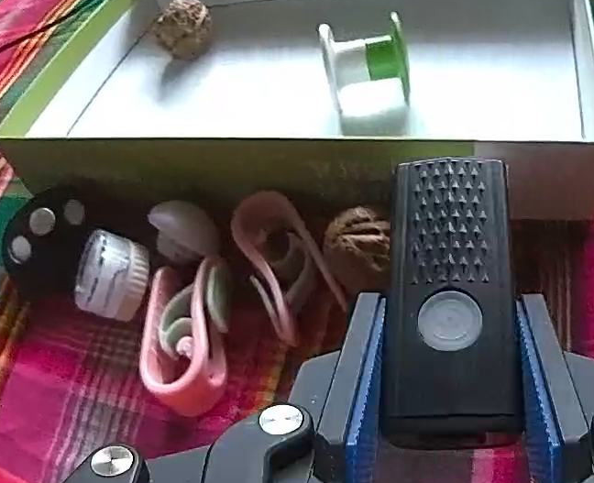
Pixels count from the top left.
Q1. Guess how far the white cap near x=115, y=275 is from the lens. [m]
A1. That's 0.175 meters.

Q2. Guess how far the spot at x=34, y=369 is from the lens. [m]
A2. Roughly 0.190 meters from the viewpoint.

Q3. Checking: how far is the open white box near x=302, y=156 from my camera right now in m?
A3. 0.168 meters, roughly.

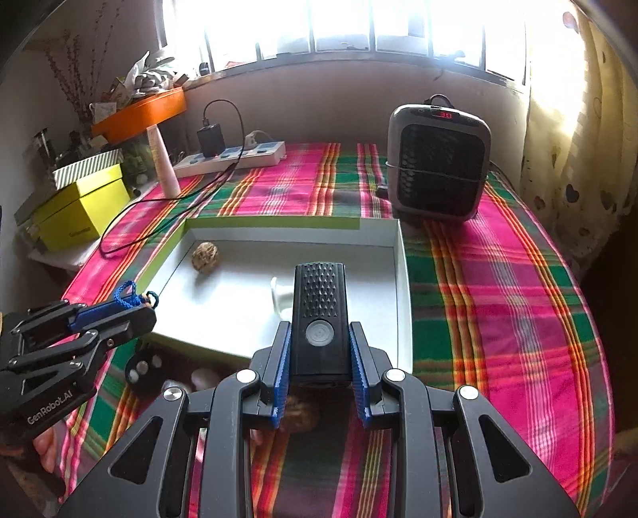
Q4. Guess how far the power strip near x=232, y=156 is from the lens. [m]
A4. That's 0.429 meters.

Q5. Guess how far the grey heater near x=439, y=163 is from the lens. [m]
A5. Roughly 0.218 meters from the viewpoint.

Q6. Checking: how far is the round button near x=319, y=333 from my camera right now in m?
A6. 0.109 meters, roughly.

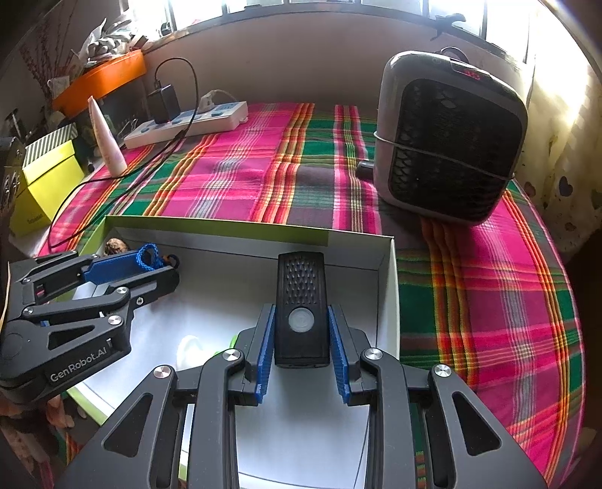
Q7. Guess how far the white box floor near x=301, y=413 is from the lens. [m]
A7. That's 0.102 meters.

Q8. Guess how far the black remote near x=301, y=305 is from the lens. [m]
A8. Roughly 0.112 meters from the viewpoint.

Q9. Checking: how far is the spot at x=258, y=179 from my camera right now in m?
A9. 0.218 meters, roughly.

